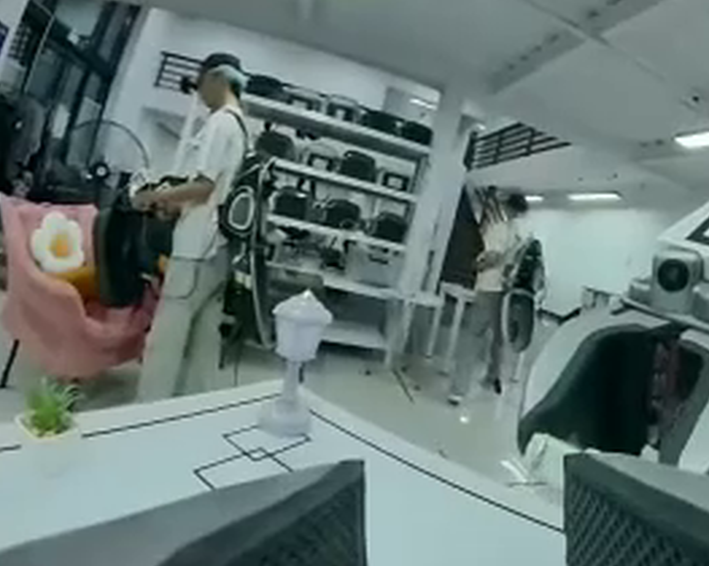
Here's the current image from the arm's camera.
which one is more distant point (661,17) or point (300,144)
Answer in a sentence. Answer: My answer is point (300,144).
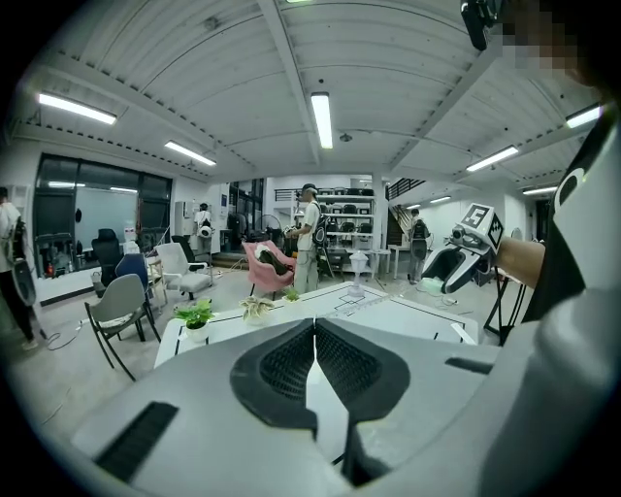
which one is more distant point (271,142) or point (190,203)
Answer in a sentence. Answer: My answer is point (190,203).
